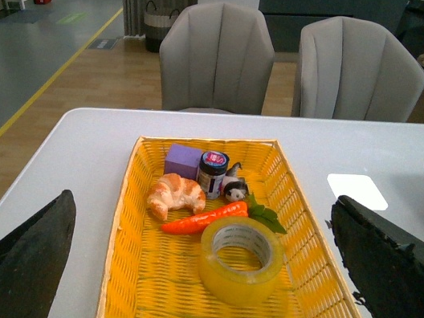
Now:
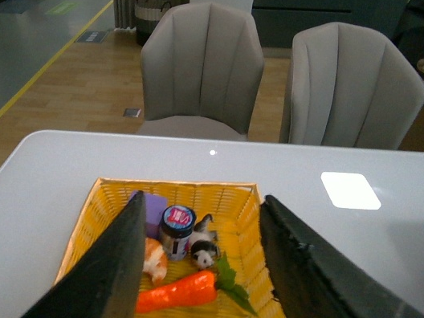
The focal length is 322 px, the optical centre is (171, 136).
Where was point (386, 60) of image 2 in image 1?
[388, 49]
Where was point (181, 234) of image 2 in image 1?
[217, 171]
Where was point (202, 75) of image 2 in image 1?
[217, 66]
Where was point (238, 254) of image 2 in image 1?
[263, 196]
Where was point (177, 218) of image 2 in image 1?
[213, 159]
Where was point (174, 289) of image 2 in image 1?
[214, 214]
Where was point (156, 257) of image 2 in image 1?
[196, 192]
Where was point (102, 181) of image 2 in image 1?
[143, 138]
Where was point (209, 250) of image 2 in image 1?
[240, 188]
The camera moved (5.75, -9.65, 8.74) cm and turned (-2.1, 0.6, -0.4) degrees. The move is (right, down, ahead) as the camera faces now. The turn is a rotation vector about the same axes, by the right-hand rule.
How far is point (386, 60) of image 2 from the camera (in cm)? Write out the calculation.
Match in image 1: (388, 49)
Lens distortion: small
Without the rotation = (388, 49) rotated by (2.1, -0.6, 0.4) degrees = (386, 38)
Parallax in y = 38 - 60 = -22 px
Pixels from centre = 38 - 136 = -98 px
Depth = (focal length * move down - pixels from centre * move ahead) / parallax = (322 * (-9.65) - (-98) * 8.74) / (-22) = (-3107.3 - (-856.52)) / (-22) = -2250.78 / (-22) = 102.3 cm
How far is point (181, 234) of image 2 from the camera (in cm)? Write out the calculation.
Match in image 1: (217, 171)
Lens distortion: small
Without the rotation = (217, 171) rotated by (2.1, -0.6, 0.4) degrees = (213, 159)
Parallax in y = 159 - 234 = -75 px
Pixels from centre = 159 - 136 = 23 px
Depth = (focal length * move down - pixels from centre * move ahead) / parallax = (322 * (-9.65) - 23 * 8.74) / (-75) = (-3107.3 - 201.02) / (-75) = -3308.32 / (-75) = 44.1 cm
